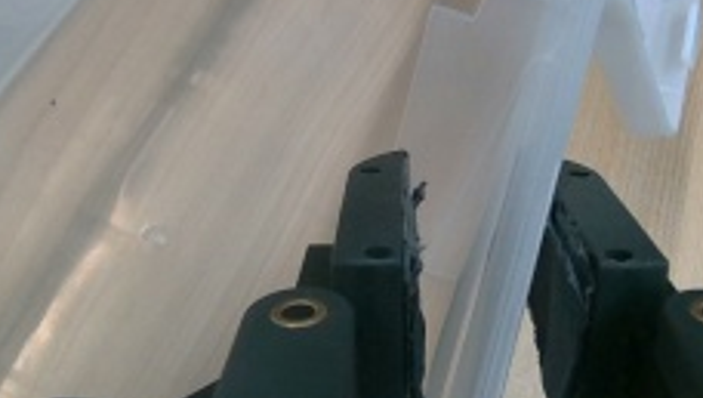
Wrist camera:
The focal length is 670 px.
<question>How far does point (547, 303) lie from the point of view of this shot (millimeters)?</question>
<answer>That's 92 mm.</answer>
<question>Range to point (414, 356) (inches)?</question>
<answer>Roughly 3.3 in from the viewpoint.</answer>
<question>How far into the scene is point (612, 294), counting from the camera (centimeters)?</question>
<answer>It's roughly 7.6 cm from the lens.</answer>
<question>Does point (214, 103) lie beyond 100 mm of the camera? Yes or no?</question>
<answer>Yes.</answer>
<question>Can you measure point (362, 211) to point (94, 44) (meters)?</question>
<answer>Approximately 0.149 m.</answer>
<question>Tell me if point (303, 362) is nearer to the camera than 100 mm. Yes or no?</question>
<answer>Yes.</answer>
